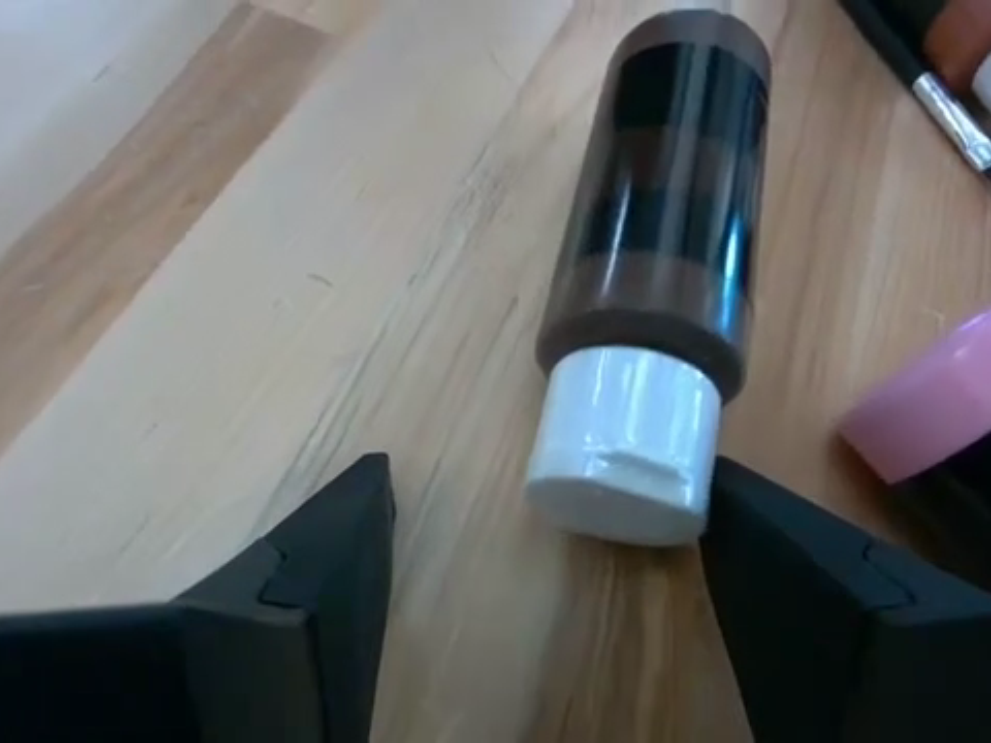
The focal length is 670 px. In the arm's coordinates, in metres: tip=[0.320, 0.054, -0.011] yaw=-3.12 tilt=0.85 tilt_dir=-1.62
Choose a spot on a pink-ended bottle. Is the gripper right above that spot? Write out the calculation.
Pink-ended bottle: pixel (989, 446)
Spot straight below the gripper: (549, 494)
Gap right in the image ~ 0.061 m
Gap up in the image ~ 0.002 m
Image right, in the arm's axes = (cos(yaw), sin(yaw)) = (cos(-3.12), sin(-3.12)) = (-1.000, -0.022)
Image up, in the arm's axes = (-sin(yaw), cos(yaw)) = (0.022, -1.000)
Move = gap right * image right + gap up * image up = 0.061 * (-1.000, -0.022) + 0.002 * (0.022, -1.000) = (-0.061, -0.003) m
New position = tip + move = (0.320, 0.054) + (-0.061, -0.003) = (0.259, 0.051) m
Length of the move = sqrt((-0.061)**2 + (-0.003)**2) = 0.061 m
Lined up (within 0.02 m)? 0.061 >= 0.02, so no
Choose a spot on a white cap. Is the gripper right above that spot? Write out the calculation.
White cap: pixel (624, 438)
Spot straight below the gripper: (549, 494)
Gap right in the image ~ 0.006 m
Gap up in the image ~ 0.000 m
Image right, in the arm's axes = (cos(yaw), sin(yaw)) = (cos(-3.12), sin(-3.12)) = (-1.000, -0.022)
Image up, in the arm's axes = (-sin(yaw), cos(yaw)) = (0.022, -1.000)
Move = gap right * image right + gap up * image up = 0.006 * (-1.000, -0.022) + 0.000 * (0.022, -1.000) = (-0.006, 0.000) m
New position = tip + move = (0.320, 0.054) + (-0.006, 0.000) = (0.314, 0.054) m
Length of the move = sqrt((-0.006)**2 + 0.000**2) = 0.006 m
Lined up (within 0.02 m)? 0.006 < 0.02, so yes
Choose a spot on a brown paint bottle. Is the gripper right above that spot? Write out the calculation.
Brown paint bottle: pixel (653, 197)
Spot straight below the gripper: (549, 494)
Gap right in the image ~ 0.013 m
Gap up in the image ~ 0.038 m
Image right, in the arm's axes = (cos(yaw), sin(yaw)) = (cos(-3.12), sin(-3.12)) = (-1.000, -0.022)
Image up, in the arm's axes = (-sin(yaw), cos(yaw)) = (0.022, -1.000)
Move = gap right * image right + gap up * image up = 0.013 * (-1.000, -0.022) + 0.038 * (0.022, -1.000) = (-0.012, -0.038) m
New position = tip + move = (0.320, 0.054) + (-0.012, -0.038) = (0.308, 0.016) m
Length of the move = sqrt((-0.012)**2 + (-0.038)**2) = 0.040 m
Lined up (within 0.02 m)? 0.040 >= 0.02, so no
